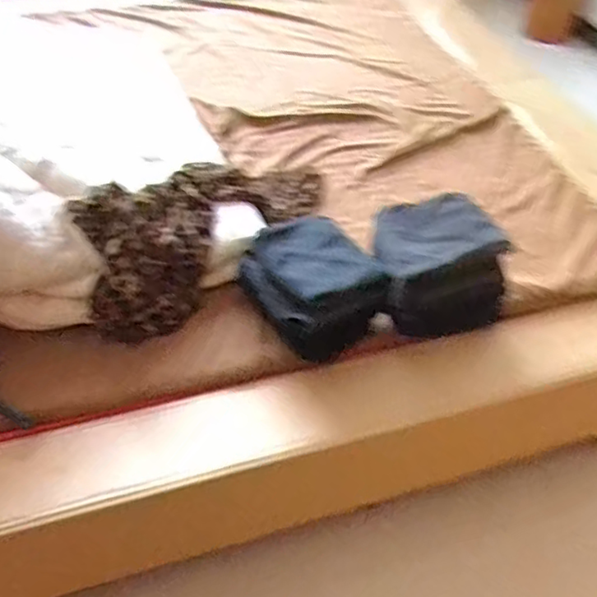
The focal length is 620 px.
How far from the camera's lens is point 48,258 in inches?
50.37

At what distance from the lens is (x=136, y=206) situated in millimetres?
1347

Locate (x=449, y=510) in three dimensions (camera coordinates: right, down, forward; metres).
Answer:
(0.401, 0.563, 1.653)

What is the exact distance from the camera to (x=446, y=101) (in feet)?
6.76

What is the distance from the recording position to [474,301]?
1.32m

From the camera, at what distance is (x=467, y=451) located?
1.61 meters

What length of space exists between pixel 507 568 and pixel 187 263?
1187mm

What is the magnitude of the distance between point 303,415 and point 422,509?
492 mm

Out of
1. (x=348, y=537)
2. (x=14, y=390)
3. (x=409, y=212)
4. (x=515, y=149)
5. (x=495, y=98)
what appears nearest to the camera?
(x=14, y=390)

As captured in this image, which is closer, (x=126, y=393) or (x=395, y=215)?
(x=126, y=393)

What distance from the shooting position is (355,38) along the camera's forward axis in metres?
2.48

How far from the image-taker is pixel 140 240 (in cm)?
133.2

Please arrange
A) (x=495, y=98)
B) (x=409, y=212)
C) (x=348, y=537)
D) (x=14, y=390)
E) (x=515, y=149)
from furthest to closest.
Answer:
1. (x=495, y=98)
2. (x=515, y=149)
3. (x=348, y=537)
4. (x=409, y=212)
5. (x=14, y=390)

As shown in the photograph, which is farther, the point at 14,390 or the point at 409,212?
the point at 409,212

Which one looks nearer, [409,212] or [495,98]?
[409,212]

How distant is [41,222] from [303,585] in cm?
107.5

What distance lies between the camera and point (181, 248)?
1395 millimetres

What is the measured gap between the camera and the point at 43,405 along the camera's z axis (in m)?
1.24

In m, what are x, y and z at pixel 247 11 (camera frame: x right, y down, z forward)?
(-0.209, -1.186, 2.568)

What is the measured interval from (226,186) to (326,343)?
1.632 ft

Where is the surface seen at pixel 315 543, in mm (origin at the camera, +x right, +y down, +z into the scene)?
(42, 613, 1560)

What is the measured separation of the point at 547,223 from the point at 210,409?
983 mm

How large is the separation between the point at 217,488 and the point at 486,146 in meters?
1.25
